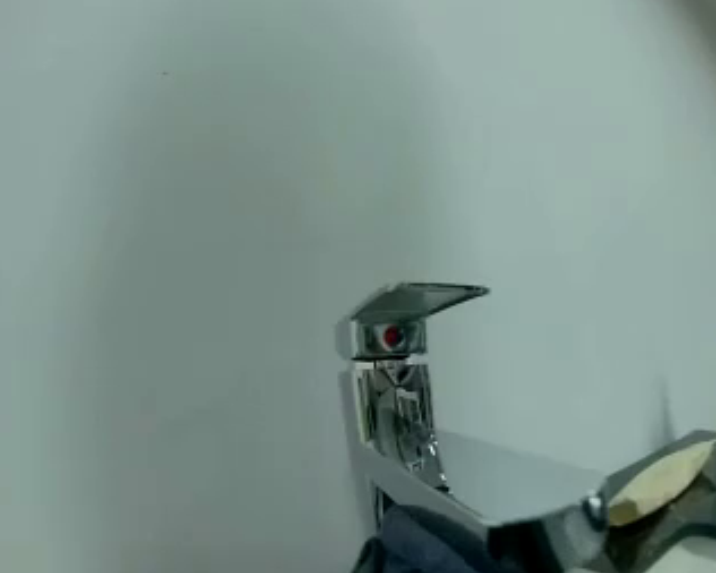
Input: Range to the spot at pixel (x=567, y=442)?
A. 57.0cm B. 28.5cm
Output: B
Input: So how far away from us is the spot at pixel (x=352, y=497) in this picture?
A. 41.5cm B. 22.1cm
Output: B
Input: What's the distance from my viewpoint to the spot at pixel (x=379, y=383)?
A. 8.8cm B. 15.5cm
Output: B
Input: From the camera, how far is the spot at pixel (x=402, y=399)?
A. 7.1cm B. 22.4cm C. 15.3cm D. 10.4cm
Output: C
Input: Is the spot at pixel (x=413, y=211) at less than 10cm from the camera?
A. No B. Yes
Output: A
